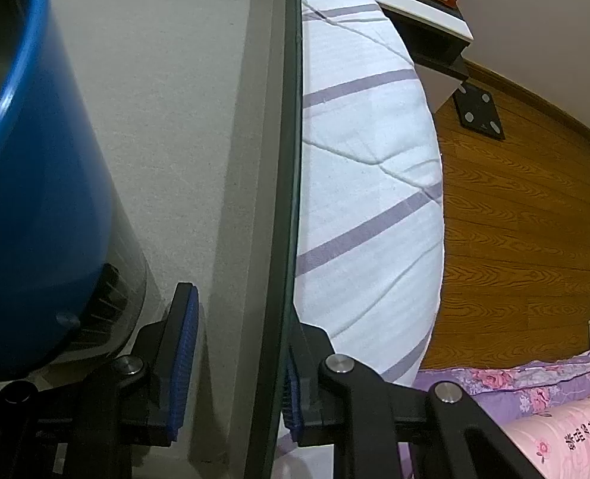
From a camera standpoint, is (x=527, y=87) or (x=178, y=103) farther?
(x=527, y=87)

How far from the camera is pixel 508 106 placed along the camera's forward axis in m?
1.440

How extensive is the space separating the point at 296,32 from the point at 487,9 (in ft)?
4.750

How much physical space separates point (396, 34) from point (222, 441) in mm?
256

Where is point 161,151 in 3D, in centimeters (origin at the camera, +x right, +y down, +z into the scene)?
(-5.6, -3.7, 14.4)

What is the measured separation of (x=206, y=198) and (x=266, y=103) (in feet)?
0.175

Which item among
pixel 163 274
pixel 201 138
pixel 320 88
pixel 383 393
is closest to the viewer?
pixel 383 393

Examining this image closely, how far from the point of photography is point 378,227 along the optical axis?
0.532 feet

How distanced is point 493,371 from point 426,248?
2.138 ft

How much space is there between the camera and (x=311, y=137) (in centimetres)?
16.7

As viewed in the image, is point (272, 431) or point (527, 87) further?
point (527, 87)

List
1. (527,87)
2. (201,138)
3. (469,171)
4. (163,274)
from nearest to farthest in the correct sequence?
(163,274), (201,138), (469,171), (527,87)

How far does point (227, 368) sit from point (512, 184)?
146.4cm

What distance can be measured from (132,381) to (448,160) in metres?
1.278

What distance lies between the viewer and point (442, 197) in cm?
18.7

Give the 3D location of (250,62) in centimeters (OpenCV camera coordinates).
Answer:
(-2.0, -8.9, 16.9)

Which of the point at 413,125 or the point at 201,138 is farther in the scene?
the point at 413,125

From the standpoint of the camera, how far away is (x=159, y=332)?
9.1 centimetres

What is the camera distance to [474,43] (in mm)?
1241

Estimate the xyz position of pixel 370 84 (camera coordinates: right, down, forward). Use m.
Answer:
(0.045, -0.086, 0.192)

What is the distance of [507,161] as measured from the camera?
51.09 inches

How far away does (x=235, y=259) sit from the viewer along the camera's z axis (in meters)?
0.141

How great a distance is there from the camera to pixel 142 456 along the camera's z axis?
10.9 centimetres
